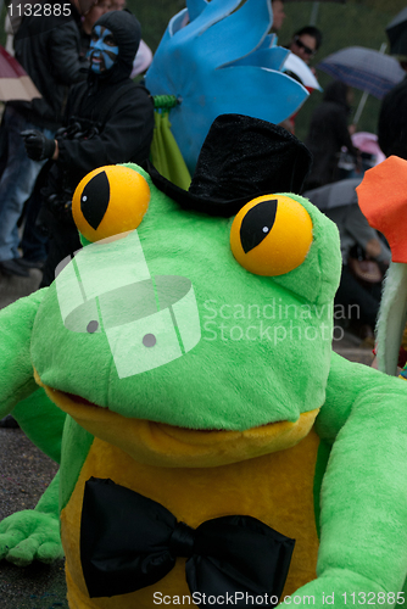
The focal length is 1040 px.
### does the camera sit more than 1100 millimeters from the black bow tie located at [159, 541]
Yes

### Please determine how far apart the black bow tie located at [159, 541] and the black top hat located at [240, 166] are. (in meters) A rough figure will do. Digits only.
0.60

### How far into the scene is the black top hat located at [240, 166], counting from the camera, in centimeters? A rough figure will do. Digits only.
168

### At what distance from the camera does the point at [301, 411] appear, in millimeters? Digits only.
1547

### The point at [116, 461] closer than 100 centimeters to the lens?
No

